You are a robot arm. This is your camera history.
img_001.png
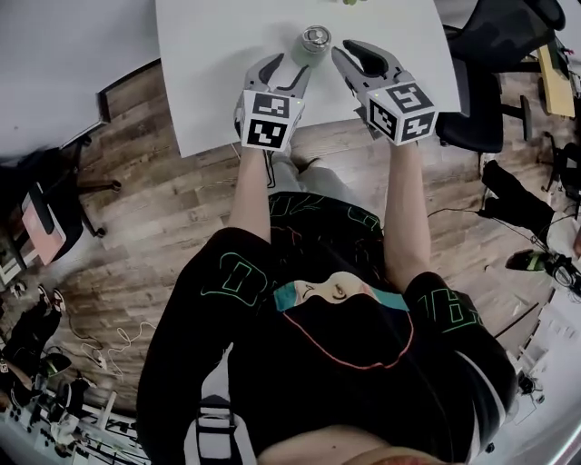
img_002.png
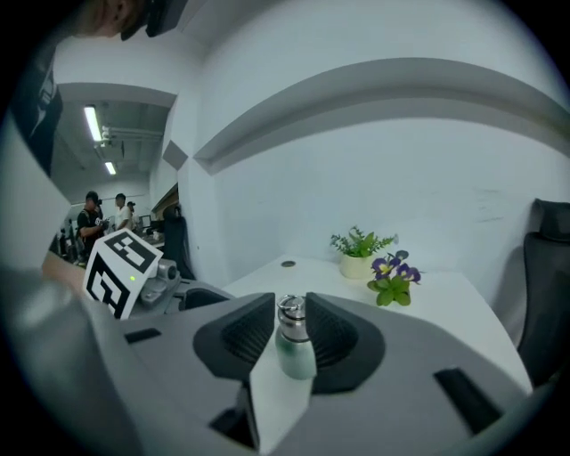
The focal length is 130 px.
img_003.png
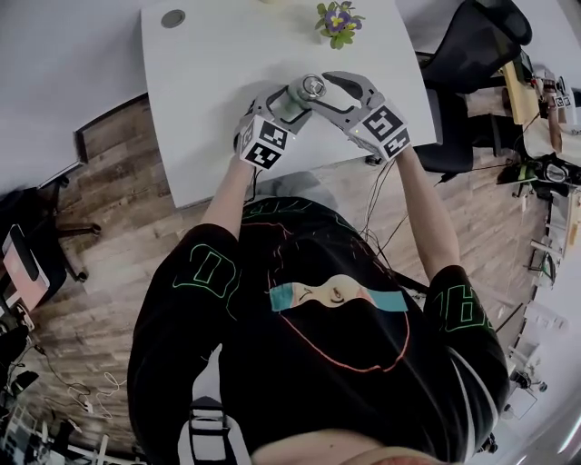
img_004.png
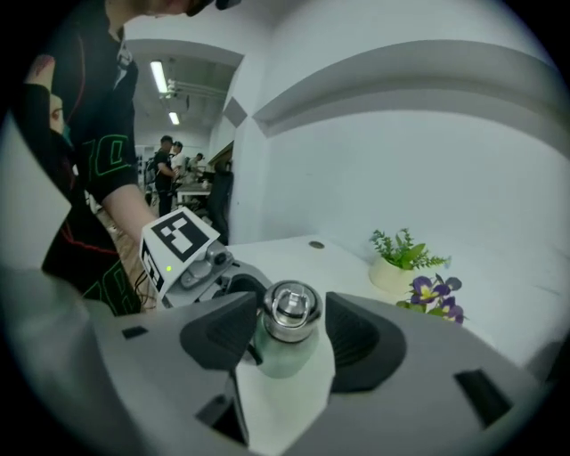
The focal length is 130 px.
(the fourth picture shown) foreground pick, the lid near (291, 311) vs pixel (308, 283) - the lid near (291, 311)
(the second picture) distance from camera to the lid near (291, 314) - 14.0 centimeters
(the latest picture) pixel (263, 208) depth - 107.7 centimeters
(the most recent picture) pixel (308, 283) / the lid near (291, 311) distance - 25.7 centimeters
